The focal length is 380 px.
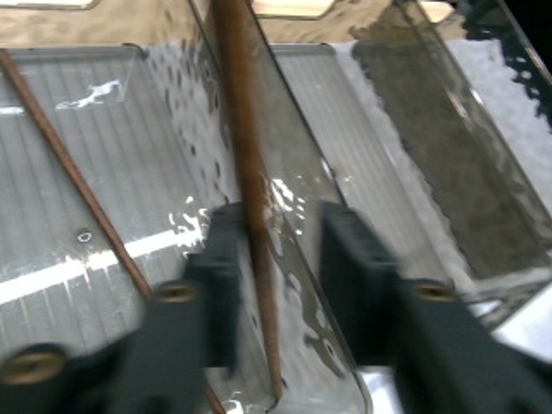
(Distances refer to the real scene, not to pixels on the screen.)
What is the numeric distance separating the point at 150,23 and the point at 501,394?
0.880ft

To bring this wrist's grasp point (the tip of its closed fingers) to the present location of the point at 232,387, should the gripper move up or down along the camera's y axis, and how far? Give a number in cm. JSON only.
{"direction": "down", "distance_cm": 9.3}

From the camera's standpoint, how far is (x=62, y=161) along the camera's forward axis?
0.671 ft

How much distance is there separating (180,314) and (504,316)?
0.745 feet

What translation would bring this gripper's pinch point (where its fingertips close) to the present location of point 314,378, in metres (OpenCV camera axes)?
(0.017, 0.076, 0.069)

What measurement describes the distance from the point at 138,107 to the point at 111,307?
0.131 meters

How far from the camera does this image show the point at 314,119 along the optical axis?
32.0 centimetres

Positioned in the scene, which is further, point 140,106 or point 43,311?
point 140,106

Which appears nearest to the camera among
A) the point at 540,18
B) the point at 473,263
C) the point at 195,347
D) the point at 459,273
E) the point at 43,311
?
the point at 195,347

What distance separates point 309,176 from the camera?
206mm

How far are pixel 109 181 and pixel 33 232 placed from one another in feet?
0.161

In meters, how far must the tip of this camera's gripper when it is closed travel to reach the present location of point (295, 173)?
0.105

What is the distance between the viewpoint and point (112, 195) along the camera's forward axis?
21.3 cm

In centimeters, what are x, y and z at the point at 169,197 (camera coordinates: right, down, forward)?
(-6.6, -0.6, 23.0)

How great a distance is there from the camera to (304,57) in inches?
13.56

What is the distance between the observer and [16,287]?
174 millimetres

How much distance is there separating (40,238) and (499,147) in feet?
1.051

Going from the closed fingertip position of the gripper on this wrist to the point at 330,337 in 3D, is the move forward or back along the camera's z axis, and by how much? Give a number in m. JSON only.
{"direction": "forward", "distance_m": 0.051}

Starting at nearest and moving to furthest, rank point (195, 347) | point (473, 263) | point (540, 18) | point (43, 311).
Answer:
point (195, 347)
point (43, 311)
point (473, 263)
point (540, 18)

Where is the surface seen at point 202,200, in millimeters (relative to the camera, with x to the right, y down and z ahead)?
(-47, -4, 239)

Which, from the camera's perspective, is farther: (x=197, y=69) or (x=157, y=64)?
(x=157, y=64)

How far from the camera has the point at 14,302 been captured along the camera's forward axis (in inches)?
6.75

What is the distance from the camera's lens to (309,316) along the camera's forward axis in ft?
0.574

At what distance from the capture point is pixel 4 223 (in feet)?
0.595

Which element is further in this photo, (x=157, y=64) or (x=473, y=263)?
(x=473, y=263)

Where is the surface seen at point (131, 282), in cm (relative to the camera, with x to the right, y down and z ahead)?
(-7.9, 4.1, 20.1)
